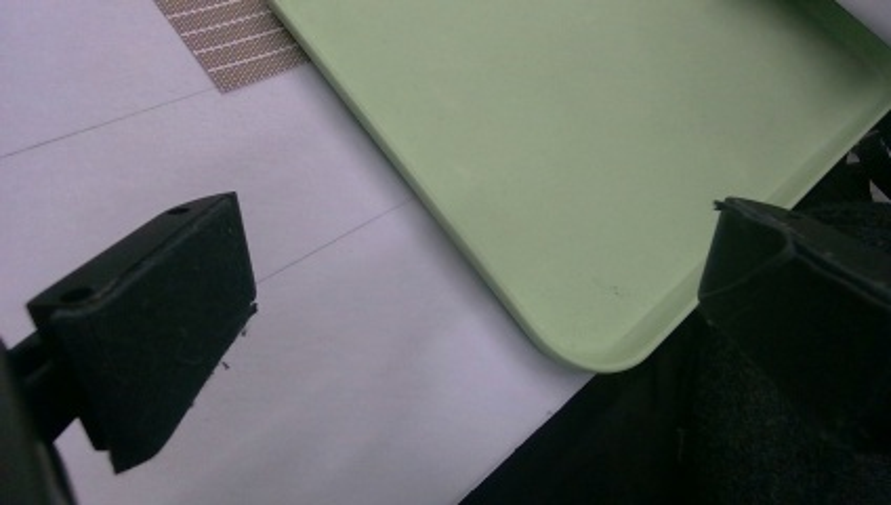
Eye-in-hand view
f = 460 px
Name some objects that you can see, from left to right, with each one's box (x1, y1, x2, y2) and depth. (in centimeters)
1. brown woven placemat: [156, 0, 309, 93]; 21.7 cm
2. green plastic tray: [273, 0, 891, 372]; 23.4 cm

